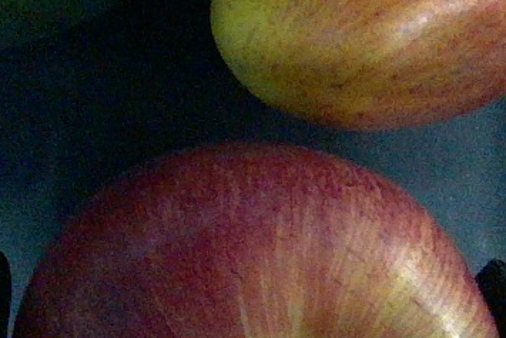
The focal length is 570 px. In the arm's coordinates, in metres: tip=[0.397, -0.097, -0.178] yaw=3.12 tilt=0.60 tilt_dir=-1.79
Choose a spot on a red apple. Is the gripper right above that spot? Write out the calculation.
Red apple: at (240, 287)
Spot straight below the gripper: (241, 276)
Gap right in the image ≈ -0.007 m
Gap up in the image ≈ 0.004 m
Image right, in the arm's axes = (cos(yaw), sin(yaw)) = (cos(3.12), sin(3.12)) = (-1.000, 0.022)
Image up, in the arm's axes = (-sin(yaw), cos(yaw)) = (-0.022, -1.000)
Move = gap right × image right + gap up × image up = -0.007 × (-1.000, 0.022) + 0.004 × (-0.022, -1.000) = (0.007, -0.004) m
Goal = tip + move = (0.397, -0.097) + (0.007, -0.004) = (0.404, -0.101) m
Length of the move = √(0.007² + (-0.004)²) = 0.008 m
Lined up (within 0.02 m)? 0.008 < 0.02, so yes
